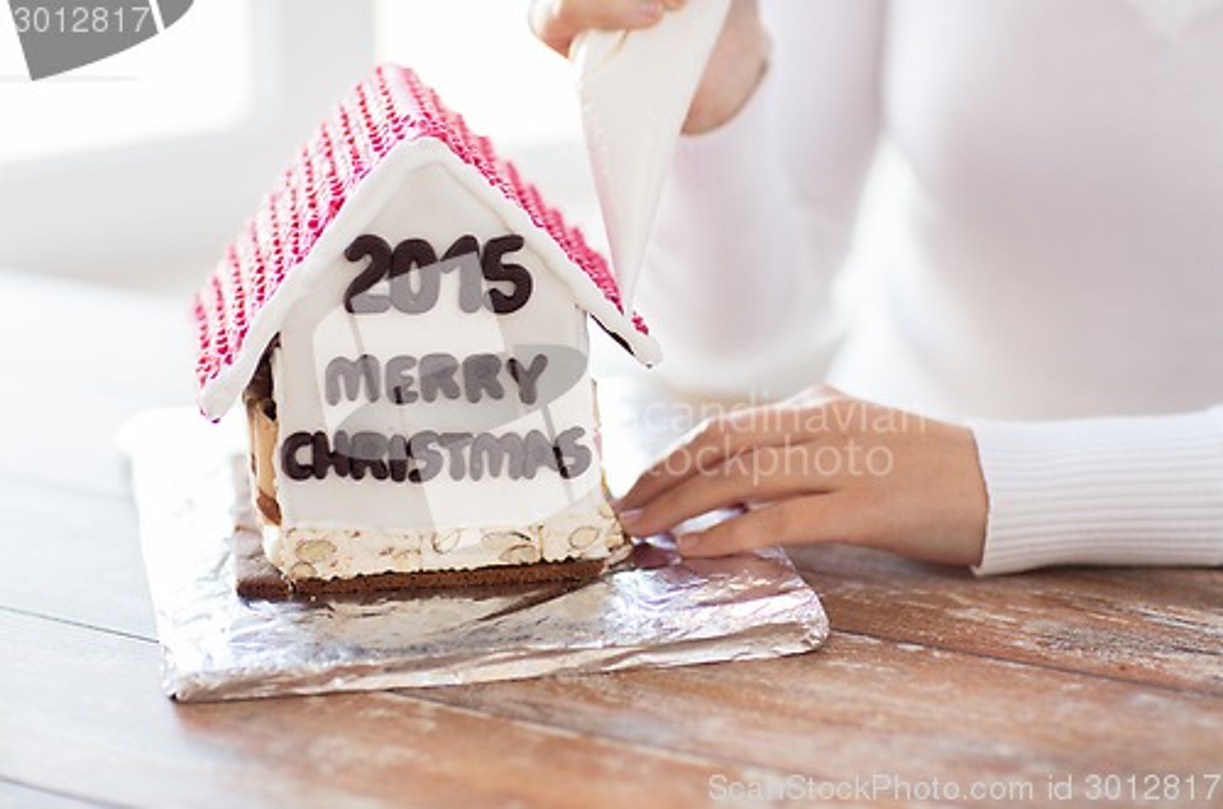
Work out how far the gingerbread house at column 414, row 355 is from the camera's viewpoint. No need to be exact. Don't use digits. one hundred seventeen centimetres
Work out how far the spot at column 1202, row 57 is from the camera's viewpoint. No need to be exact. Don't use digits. one hundred forty-one centimetres
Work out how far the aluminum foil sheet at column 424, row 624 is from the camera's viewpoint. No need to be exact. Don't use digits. one hundred fifteen centimetres
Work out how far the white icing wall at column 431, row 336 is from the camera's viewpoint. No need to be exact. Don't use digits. one hundred sixteen centimetres
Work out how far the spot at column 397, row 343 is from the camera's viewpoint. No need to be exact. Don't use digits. one hundred sixteen centimetres
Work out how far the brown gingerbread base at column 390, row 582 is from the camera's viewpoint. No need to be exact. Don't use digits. one hundred nineteen centimetres
